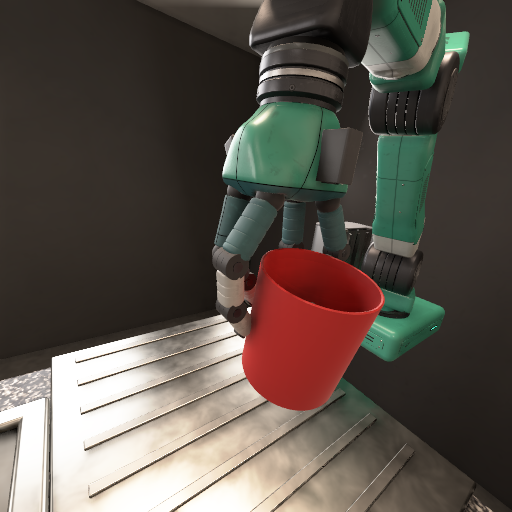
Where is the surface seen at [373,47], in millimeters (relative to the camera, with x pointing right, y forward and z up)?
(112, 246, 198)

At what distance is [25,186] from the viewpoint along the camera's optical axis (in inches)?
58.70

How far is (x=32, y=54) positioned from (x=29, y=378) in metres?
1.707

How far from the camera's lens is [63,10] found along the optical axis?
1.367 m

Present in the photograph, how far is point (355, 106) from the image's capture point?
161.5 cm

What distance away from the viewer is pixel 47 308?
68.55 inches

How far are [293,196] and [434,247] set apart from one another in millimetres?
1474

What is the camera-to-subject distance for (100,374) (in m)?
0.502

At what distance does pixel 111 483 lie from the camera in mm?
336

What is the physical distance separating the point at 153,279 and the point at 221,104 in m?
1.486

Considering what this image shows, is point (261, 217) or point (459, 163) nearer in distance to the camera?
point (261, 217)

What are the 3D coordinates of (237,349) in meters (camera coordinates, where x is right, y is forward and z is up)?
(-0.045, 0.629, -0.227)

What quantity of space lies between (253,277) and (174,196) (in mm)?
1955

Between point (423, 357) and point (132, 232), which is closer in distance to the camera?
point (423, 357)

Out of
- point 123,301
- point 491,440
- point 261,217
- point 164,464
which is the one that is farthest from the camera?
point 123,301

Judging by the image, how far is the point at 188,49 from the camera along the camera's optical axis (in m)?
1.761

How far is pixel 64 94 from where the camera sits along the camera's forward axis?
1.469m

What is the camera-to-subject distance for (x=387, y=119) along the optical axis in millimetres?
381

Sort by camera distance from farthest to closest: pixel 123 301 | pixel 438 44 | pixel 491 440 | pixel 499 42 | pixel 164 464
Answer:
pixel 123 301, pixel 491 440, pixel 499 42, pixel 164 464, pixel 438 44

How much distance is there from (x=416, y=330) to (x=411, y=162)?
0.396 m

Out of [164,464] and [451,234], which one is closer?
[164,464]

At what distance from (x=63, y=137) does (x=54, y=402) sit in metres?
1.640

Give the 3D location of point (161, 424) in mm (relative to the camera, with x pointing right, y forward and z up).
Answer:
(-156, 426, -278)
